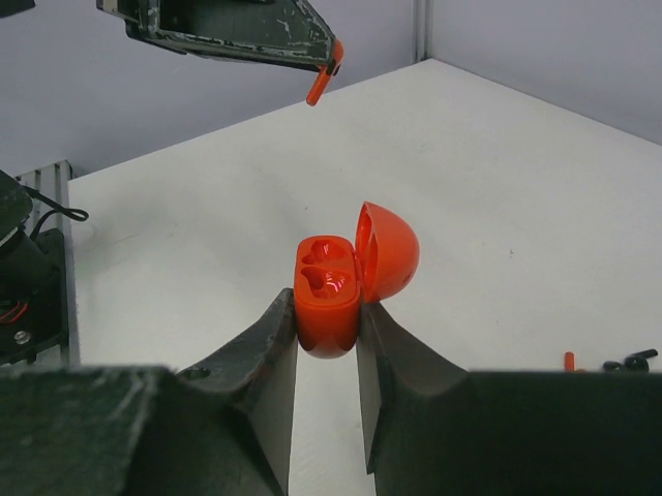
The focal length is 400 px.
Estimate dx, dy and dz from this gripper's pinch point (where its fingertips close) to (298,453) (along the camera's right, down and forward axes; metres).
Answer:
(-0.023, 0.127, 0.137)

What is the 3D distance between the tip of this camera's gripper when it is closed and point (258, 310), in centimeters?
25.0

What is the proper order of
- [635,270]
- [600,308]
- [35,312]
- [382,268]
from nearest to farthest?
[382,268], [600,308], [635,270], [35,312]

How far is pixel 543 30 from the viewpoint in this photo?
60.6 cm

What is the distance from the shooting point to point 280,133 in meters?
0.644

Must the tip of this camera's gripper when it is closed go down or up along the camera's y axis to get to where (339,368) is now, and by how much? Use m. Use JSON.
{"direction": "down", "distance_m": 0.079}

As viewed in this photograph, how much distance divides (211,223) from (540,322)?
1.219 ft

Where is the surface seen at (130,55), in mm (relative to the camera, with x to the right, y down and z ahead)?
(-317, -307, 626)

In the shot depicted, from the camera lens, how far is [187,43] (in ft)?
0.601

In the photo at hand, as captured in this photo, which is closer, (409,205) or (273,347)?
(273,347)

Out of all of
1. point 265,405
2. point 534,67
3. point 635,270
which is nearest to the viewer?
point 265,405

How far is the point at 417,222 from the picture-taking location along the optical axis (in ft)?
1.479

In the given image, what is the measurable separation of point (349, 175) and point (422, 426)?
50.2 cm

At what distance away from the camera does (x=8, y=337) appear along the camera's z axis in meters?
0.390

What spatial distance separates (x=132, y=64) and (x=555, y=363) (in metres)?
0.704

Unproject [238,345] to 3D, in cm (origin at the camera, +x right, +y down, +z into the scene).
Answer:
(-2.2, 2.2, 9.3)

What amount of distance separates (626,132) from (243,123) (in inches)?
22.46

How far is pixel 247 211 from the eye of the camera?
1.654 ft

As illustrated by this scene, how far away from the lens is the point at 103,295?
0.425 metres

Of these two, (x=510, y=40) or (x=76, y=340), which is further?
(x=510, y=40)

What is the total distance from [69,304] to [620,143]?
0.686m

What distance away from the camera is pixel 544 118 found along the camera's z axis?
1.917 ft

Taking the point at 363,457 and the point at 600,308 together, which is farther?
the point at 600,308

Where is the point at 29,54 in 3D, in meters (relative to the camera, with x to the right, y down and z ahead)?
(-0.433, -0.281, 0.570)

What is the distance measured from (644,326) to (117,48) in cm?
75.4

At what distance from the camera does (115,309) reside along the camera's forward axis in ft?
1.338

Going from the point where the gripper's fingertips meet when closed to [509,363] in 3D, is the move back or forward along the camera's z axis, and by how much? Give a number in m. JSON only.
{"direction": "forward", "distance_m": 0.167}
